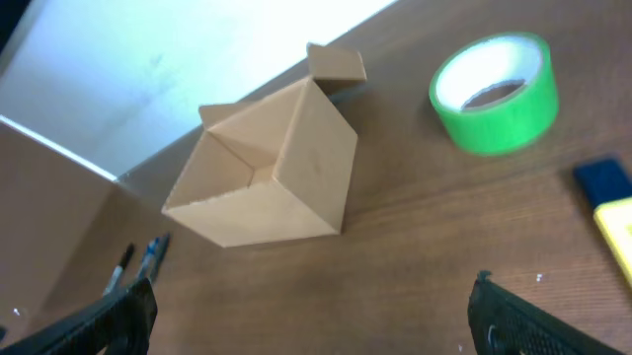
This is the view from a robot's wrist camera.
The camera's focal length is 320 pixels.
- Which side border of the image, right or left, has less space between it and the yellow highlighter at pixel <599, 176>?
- right
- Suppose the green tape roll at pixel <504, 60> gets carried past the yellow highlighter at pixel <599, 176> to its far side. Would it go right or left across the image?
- right
